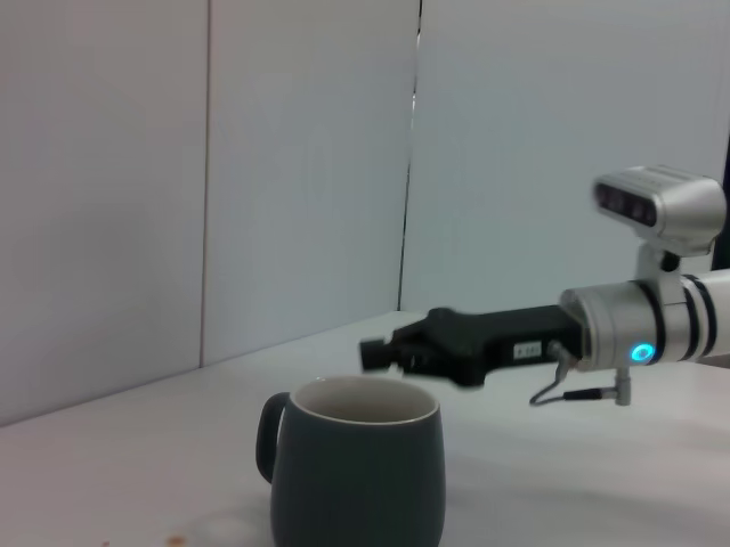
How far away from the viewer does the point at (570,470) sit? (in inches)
About 19.4 inches
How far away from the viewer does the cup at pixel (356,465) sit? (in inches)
About 12.9 inches
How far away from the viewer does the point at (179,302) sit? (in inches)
About 25.4 inches
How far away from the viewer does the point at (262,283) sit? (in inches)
About 29.1 inches
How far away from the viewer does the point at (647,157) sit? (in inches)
About 31.4 inches
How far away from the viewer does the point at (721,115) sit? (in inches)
About 29.8 inches
